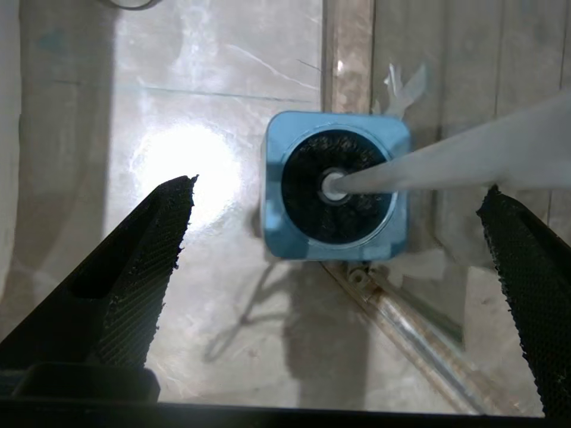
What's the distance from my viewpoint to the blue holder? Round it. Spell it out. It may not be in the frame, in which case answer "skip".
twenty-six centimetres
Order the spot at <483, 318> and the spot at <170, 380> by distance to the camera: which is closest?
the spot at <483, 318>
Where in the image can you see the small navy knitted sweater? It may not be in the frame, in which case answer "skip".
skip
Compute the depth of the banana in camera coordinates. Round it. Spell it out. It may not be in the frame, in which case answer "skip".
skip
